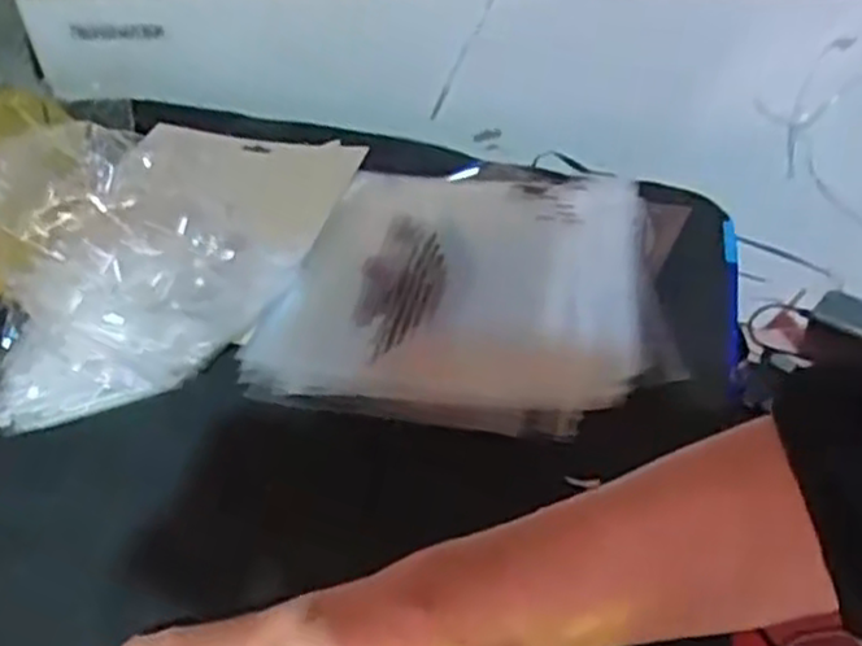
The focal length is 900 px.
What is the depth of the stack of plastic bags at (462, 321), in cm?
59.5
